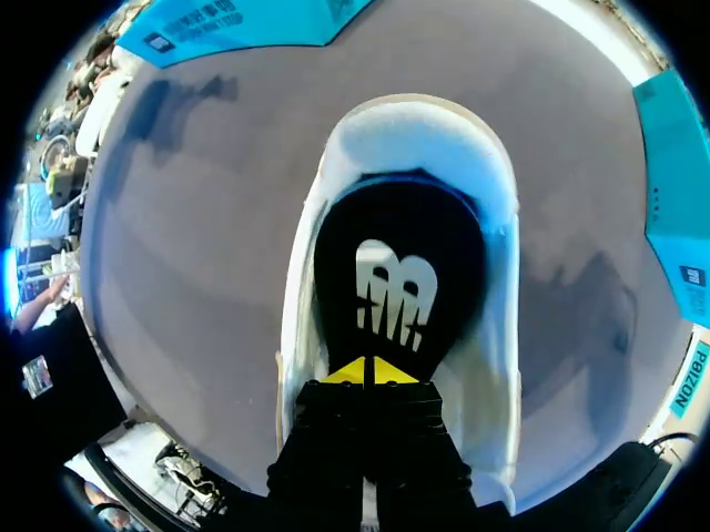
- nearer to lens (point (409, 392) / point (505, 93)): Point (409, 392)
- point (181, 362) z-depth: 19.4 cm
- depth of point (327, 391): 7.4 cm
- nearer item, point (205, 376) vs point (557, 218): Point (557, 218)
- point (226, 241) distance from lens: 16.7 cm
